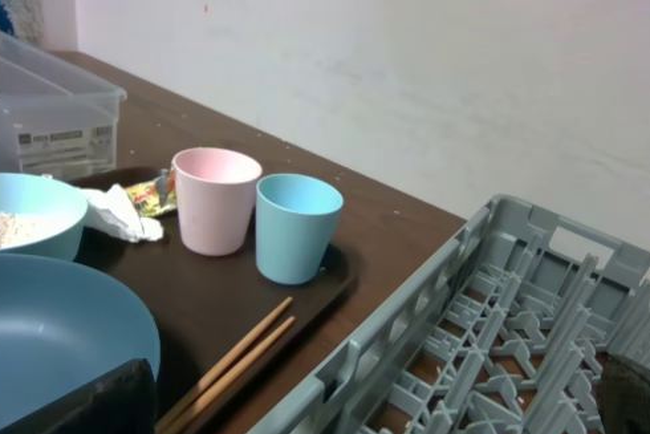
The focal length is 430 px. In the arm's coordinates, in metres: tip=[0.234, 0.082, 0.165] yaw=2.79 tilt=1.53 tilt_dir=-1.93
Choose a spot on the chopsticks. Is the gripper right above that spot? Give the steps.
Chopsticks: at (231, 359)
Spot straight below the gripper: below the image
Gap right in the image ≈ -0.073 m
Gap up in the image ≈ 0.161 m
Image right, in the arm's axes = (cos(yaw), sin(yaw)) = (cos(2.79), sin(2.79)) = (-0.939, 0.344)
Image up, in the arm's axes = (-sin(yaw), cos(yaw)) = (-0.344, -0.939)
Move = gap right * image right + gap up * image up = -0.073 * (-0.939, 0.344) + 0.161 * (-0.344, -0.939) = (0.013, -0.176) m
Target = tip + move = (0.234, 0.082) + (0.013, -0.176) = (0.247, -0.094) m
Length of the move = sqrt(0.013^2 + (-0.176)^2) = 0.176 m
Lined up (within 0.02 m)? 0.176 >= 0.02, so no
